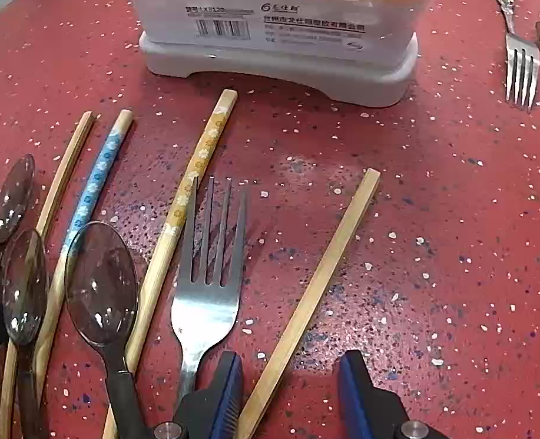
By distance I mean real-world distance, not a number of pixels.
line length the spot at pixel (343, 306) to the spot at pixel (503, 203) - 0.09 m
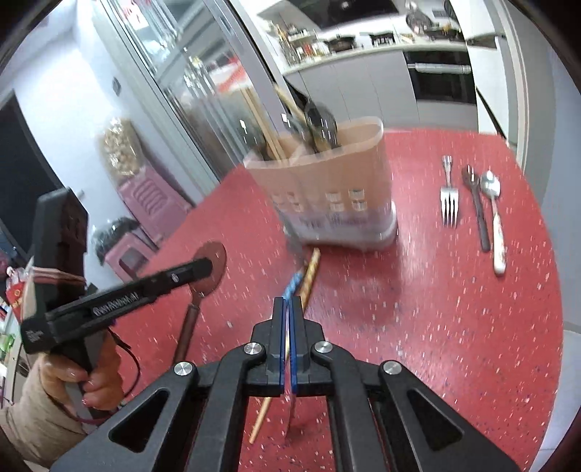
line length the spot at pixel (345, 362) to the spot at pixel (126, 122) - 1.69 m
